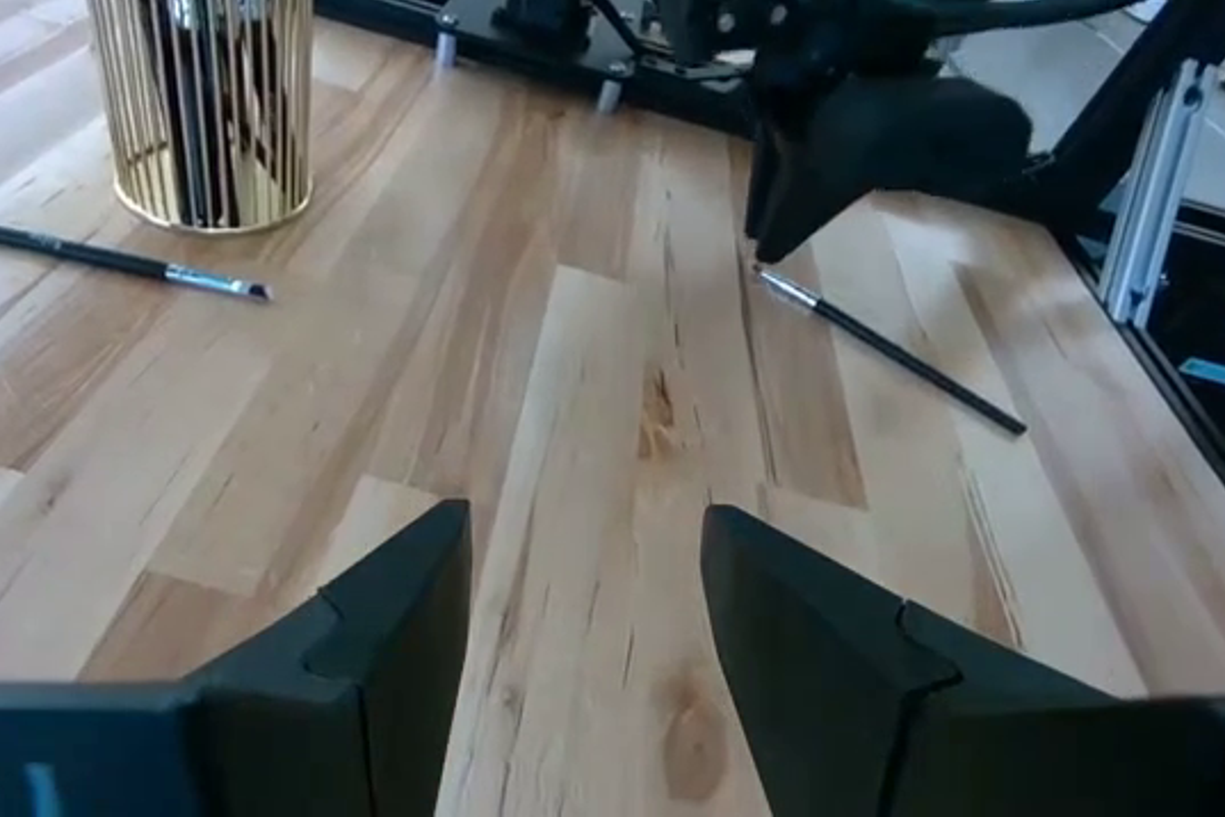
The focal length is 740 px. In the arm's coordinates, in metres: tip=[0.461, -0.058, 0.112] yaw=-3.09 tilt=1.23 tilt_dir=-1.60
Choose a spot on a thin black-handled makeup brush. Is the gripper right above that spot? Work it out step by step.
Thin black-handled makeup brush: pixel (19, 238)
Where the gripper would land: (477, 815)
Error right in the image: about -0.186 m
Error up in the image: about 0.175 m
Image right, in the arm's axes = (cos(yaw), sin(yaw)) = (cos(-3.09), sin(-3.09)) = (-0.999, -0.052)
Image up, in the arm's axes = (-sin(yaw), cos(yaw)) = (0.052, -0.999)
Move = error right * image right + error up * image up = -0.186 * (-0.999, -0.052) + 0.175 * (0.052, -0.999) = (0.195, -0.165) m
Target = tip + move = (0.461, -0.058) + (0.195, -0.165) = (0.656, -0.223) m
Length of the move = sqrt(0.195^2 + (-0.165)^2) = 0.255 m
Lined up (within 0.02 m)? 0.255 >= 0.02, so no
